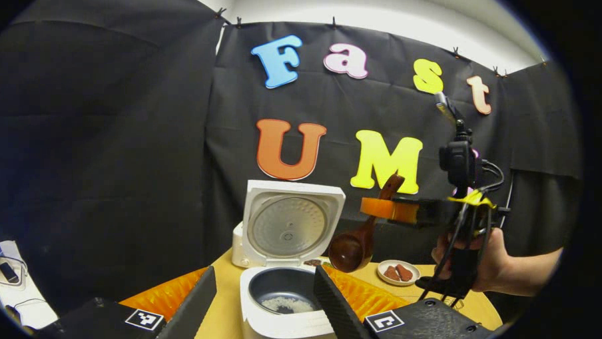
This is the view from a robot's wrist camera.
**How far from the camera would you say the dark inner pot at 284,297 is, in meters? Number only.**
0.471

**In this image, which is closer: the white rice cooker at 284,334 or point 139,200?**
white rice cooker at 284,334

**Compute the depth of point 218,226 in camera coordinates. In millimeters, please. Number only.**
936

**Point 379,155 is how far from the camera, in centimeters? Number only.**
94.6

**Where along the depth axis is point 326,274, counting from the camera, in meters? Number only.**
0.128

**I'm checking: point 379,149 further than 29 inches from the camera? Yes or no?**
yes

